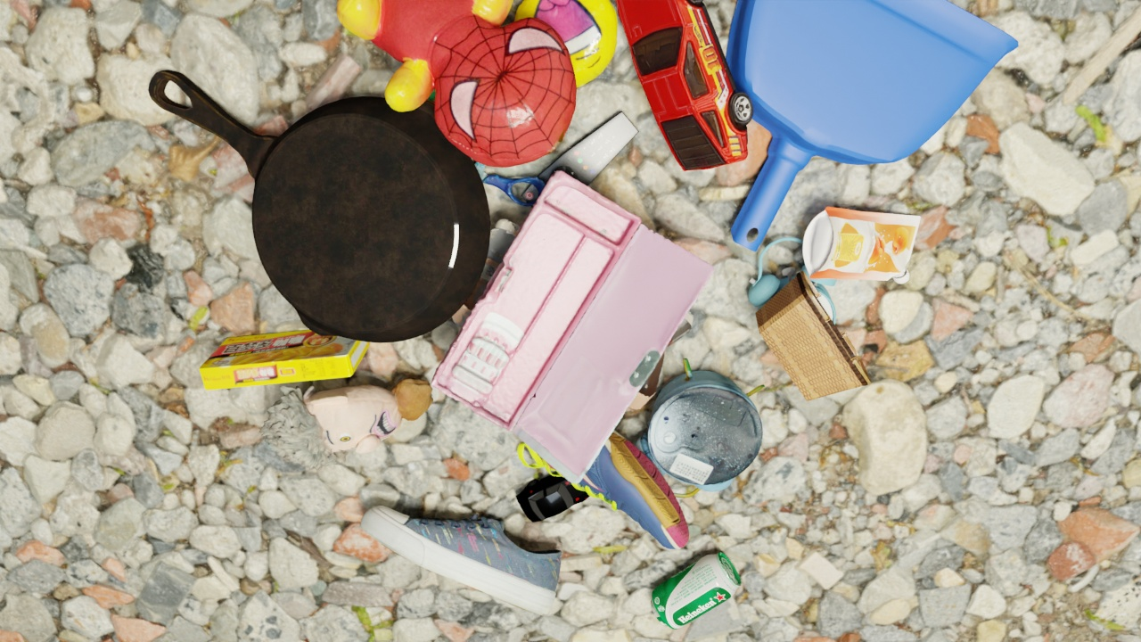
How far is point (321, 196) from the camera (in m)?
0.722
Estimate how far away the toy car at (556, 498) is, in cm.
90.6
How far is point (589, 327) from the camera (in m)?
0.712
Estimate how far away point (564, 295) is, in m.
0.752
